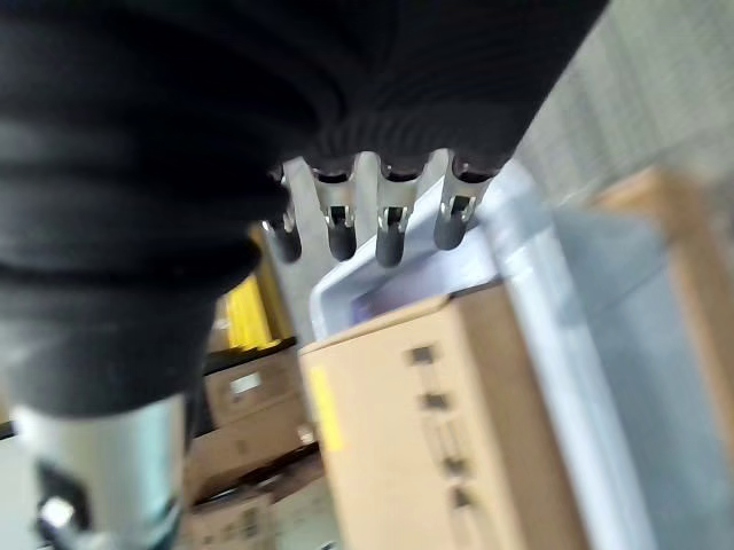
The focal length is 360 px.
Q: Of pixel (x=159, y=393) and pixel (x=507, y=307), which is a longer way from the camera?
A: pixel (x=507, y=307)
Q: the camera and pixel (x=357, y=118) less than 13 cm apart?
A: yes
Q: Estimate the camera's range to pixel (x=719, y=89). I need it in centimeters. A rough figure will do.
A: 46 cm
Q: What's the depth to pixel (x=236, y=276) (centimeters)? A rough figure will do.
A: 6 cm
